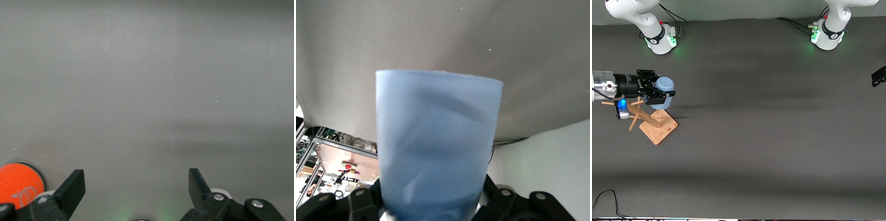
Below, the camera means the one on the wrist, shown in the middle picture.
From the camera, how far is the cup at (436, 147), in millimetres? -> Somewhere near 85 mm.
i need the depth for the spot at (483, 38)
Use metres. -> 0.507 m, roughly.
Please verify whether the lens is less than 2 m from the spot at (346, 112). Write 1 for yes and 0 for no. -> 1
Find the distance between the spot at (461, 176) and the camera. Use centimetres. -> It's about 9.4 cm away.
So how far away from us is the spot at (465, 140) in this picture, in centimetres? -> The camera is 8.8 cm from the spot at (465, 140).
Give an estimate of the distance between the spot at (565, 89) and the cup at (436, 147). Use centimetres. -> My estimate is 69.0 cm.
